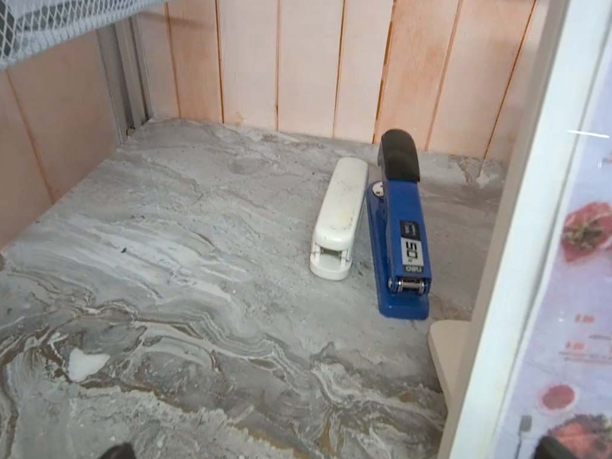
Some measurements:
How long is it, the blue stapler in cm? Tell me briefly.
The length of the blue stapler is about 14.4cm.
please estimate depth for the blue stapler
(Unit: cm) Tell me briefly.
In this image, the depth of the blue stapler is roughly 25.3cm.
